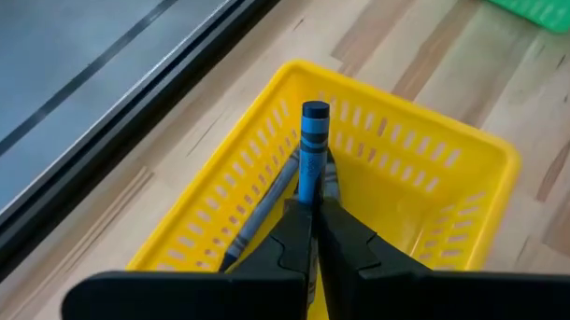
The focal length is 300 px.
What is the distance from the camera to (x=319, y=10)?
0.814 feet

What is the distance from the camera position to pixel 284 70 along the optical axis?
152 millimetres

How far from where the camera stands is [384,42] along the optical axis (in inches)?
8.87

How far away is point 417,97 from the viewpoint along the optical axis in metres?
0.202

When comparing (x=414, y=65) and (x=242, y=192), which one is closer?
(x=242, y=192)

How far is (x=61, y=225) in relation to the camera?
195 millimetres

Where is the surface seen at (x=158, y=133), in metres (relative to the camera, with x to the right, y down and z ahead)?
(-0.091, -0.019, 0.217)

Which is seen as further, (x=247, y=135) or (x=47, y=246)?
(x=47, y=246)

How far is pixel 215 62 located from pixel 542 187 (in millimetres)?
229

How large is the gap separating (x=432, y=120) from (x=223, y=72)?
0.160 meters

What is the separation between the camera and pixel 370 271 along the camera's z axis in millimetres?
59

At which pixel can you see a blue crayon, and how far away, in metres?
[311,151], 0.091 metres

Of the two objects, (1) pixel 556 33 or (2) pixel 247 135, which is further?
(1) pixel 556 33

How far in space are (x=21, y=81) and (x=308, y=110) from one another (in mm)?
2005

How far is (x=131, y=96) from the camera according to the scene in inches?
8.28

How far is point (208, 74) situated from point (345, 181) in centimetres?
13.5

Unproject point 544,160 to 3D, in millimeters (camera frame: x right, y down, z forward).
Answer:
(151, 1, 174)

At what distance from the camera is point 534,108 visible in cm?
18.8

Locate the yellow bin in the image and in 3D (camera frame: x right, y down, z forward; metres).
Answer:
(395, 168), at (0.060, 0.005, 0.165)
